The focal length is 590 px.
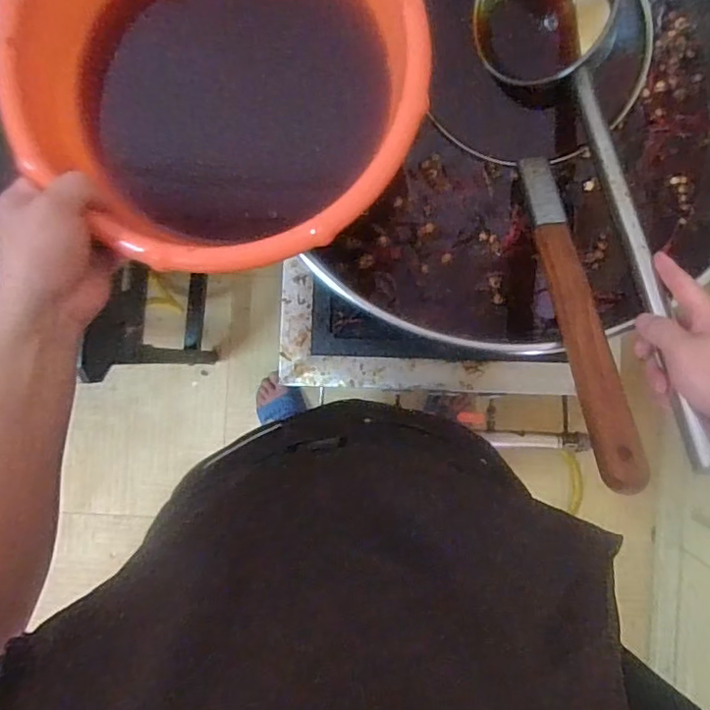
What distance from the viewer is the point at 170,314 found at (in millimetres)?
1582

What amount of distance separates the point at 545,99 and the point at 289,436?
0.516m

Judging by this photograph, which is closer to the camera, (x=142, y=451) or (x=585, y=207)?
(x=585, y=207)

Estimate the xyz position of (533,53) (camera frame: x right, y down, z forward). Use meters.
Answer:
(0.215, -0.362, 0.690)

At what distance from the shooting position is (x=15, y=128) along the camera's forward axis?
1.449 feet

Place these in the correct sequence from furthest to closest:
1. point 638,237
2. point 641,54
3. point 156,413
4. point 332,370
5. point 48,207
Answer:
point 156,413 → point 332,370 → point 641,54 → point 638,237 → point 48,207

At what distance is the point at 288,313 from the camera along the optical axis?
110.8cm

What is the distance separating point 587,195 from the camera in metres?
0.655

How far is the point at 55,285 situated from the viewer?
41.7cm

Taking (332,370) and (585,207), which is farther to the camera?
(332,370)

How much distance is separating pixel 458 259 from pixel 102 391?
1.218 m

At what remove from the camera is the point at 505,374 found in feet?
3.447

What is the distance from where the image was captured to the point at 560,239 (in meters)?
0.564

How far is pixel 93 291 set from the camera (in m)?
0.448

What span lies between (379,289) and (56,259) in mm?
349

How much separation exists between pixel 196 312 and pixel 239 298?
200 millimetres

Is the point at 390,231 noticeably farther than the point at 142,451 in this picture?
No

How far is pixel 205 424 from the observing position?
160.5 cm

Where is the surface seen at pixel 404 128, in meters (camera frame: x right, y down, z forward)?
(0.037, -0.166, 0.427)

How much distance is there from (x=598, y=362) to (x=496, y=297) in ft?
0.674

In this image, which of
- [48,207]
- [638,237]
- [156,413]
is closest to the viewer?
[48,207]

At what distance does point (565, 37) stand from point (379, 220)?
0.316 m

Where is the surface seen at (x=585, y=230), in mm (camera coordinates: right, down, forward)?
(267, -145, 665)
